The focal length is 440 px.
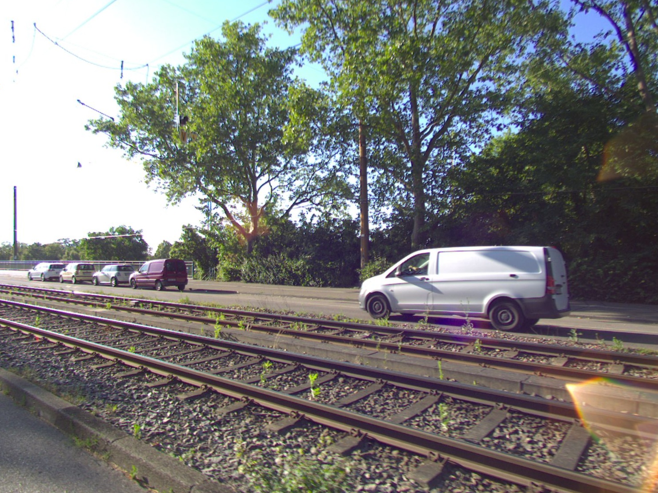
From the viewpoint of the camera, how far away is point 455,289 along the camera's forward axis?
10.7 m

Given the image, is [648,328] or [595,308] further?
[648,328]

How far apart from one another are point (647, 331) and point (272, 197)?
2585 cm

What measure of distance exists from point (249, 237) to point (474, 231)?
1559 cm

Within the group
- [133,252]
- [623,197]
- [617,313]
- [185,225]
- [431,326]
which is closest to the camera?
[617,313]

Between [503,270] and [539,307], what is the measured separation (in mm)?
1048

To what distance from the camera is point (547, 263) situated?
31.8 feet

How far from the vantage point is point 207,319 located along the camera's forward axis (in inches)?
426

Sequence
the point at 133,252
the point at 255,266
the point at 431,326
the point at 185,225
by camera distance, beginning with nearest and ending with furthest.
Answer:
the point at 431,326, the point at 255,266, the point at 185,225, the point at 133,252

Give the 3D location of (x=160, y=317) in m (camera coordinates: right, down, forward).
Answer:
(-4.20, 1.72, 10.72)

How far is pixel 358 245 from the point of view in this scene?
2496 centimetres

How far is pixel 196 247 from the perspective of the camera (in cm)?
3599

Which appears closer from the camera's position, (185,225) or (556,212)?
(556,212)

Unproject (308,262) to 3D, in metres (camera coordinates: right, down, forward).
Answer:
(-1.23, 0.87, 25.57)

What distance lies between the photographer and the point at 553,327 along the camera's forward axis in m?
9.46

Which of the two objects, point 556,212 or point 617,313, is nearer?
point 617,313

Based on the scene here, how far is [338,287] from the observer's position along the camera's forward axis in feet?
80.4

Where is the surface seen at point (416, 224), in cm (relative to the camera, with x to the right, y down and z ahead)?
(429, -107, 2236)

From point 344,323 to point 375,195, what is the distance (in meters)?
21.6

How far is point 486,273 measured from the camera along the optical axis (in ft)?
34.1

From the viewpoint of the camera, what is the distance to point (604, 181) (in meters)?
16.6

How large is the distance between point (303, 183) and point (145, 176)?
1242 cm

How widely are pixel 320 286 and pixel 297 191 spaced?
9026 millimetres
